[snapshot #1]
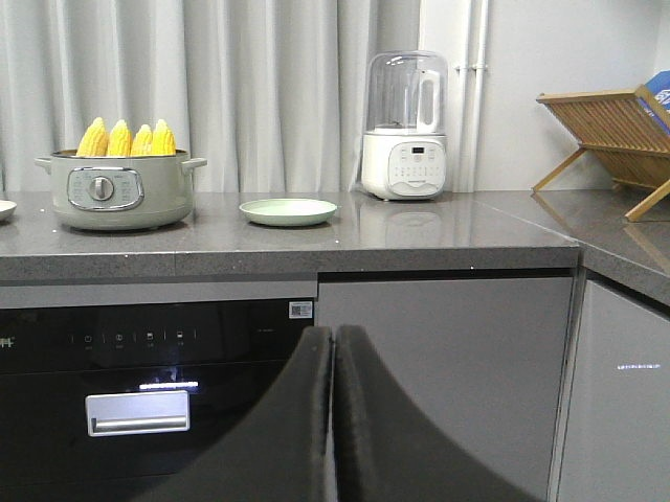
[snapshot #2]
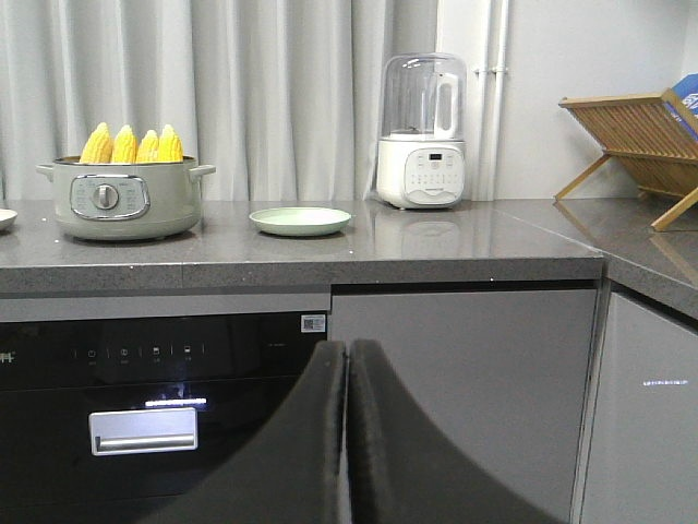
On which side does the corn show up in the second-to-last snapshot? Left.
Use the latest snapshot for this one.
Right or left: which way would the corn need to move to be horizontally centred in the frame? Right.
